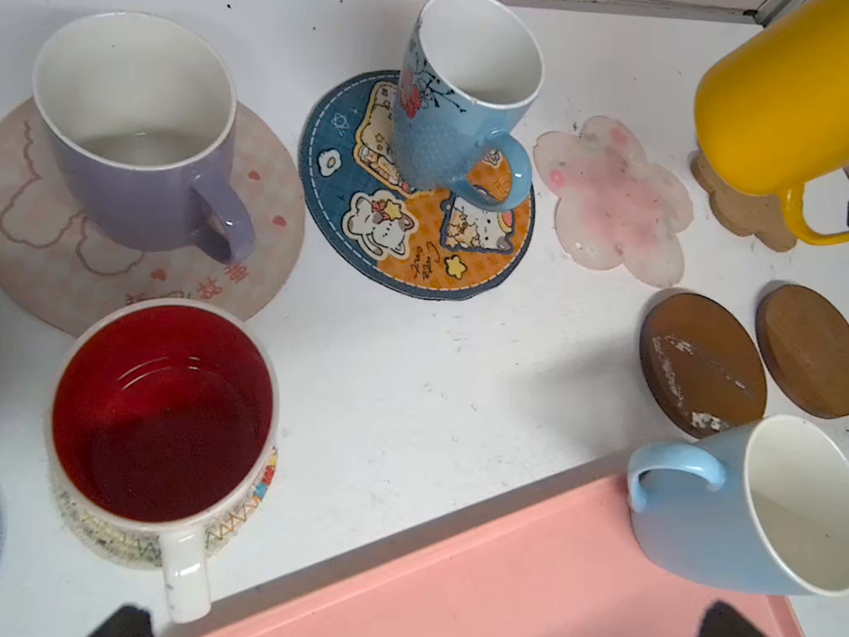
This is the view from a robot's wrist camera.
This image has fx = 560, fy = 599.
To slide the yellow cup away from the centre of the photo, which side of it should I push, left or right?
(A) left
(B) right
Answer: A
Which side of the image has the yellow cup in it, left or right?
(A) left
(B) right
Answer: B
